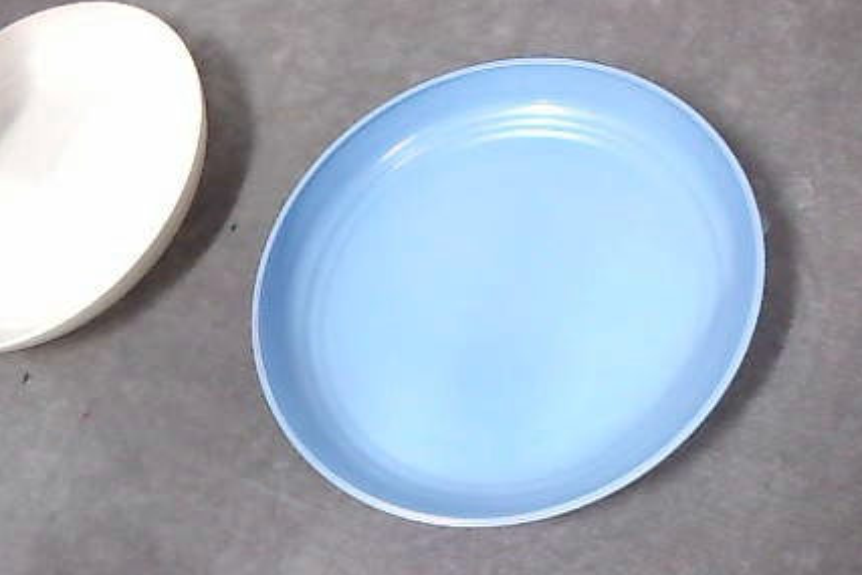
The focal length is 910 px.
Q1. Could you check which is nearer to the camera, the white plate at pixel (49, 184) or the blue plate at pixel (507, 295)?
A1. The blue plate.

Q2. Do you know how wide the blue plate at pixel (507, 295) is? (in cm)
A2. 19.7 centimetres.

